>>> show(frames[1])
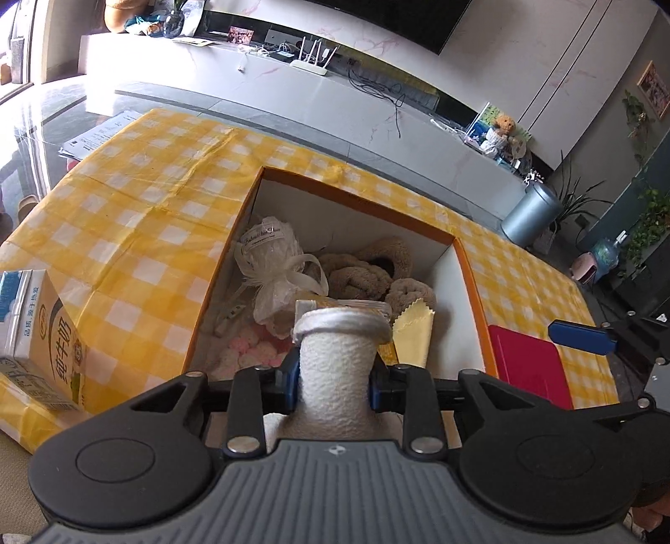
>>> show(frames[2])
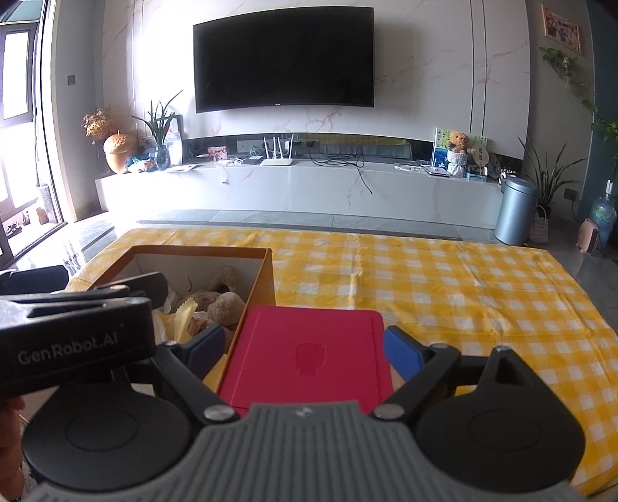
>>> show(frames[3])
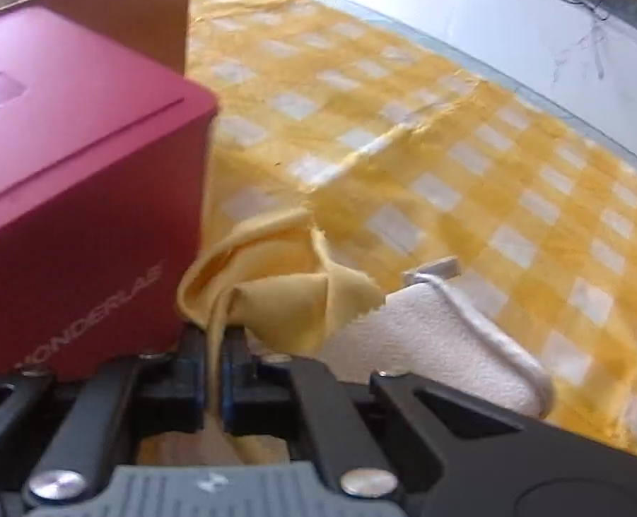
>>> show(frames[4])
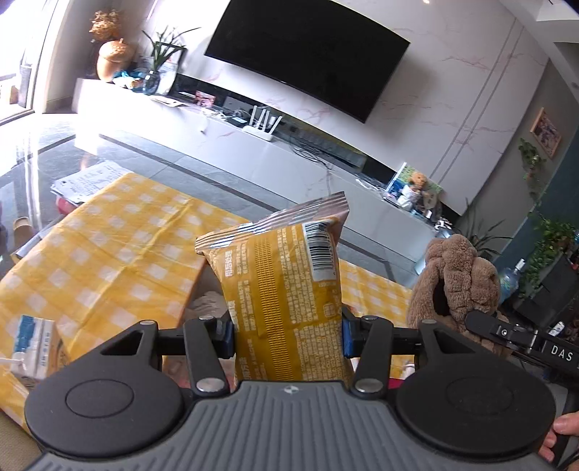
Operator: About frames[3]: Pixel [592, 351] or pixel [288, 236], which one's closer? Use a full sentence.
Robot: Between pixel [288, 236] and pixel [592, 351], the one that comes first in depth is pixel [288, 236].
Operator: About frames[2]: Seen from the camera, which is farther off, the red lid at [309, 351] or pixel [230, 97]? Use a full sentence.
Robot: As for the red lid at [309, 351] and pixel [230, 97], the farther away is pixel [230, 97].
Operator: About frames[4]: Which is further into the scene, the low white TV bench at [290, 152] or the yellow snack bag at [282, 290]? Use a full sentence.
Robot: Seen from the camera, of the low white TV bench at [290, 152] and the yellow snack bag at [282, 290] the further one is the low white TV bench.
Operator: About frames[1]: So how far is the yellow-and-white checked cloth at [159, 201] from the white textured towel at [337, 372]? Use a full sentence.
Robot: The distance separating the yellow-and-white checked cloth at [159, 201] and the white textured towel at [337, 372] is roughly 0.339 m.
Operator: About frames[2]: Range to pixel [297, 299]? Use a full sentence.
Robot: The estimated depth of pixel [297, 299] from the camera is 0.437 m.
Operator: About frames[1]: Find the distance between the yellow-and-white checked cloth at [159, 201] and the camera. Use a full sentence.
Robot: From the lens, the yellow-and-white checked cloth at [159, 201] is about 0.330 m away.
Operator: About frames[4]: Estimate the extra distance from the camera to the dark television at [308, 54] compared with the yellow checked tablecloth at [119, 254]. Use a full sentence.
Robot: The range offset of the dark television at [308, 54] beyond the yellow checked tablecloth at [119, 254] is 1.000 m.
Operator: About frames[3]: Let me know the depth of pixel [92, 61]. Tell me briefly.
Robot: The camera is separated from pixel [92, 61] by 0.156 m.
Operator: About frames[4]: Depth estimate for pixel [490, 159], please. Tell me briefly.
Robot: Pixel [490, 159] is at a depth of 1.637 m.
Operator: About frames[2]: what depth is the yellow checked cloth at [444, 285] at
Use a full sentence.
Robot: From where the picture was taken, the yellow checked cloth at [444, 285] is about 0.456 m away.
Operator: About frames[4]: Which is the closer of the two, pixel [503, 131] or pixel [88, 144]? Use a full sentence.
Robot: Comparing pixel [503, 131] and pixel [88, 144], the smaller distance from the camera belongs to pixel [88, 144].
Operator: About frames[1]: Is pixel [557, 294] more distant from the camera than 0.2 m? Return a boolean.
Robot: true
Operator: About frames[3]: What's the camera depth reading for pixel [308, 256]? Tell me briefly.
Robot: From the lens, pixel [308, 256] is about 0.144 m away.
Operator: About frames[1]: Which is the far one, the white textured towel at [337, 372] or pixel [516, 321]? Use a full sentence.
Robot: When the white textured towel at [337, 372] and pixel [516, 321] are compared by camera distance, the farther is pixel [516, 321].
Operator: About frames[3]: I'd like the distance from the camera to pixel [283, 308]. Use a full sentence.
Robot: From where the picture was taken, pixel [283, 308] is about 0.129 m away.
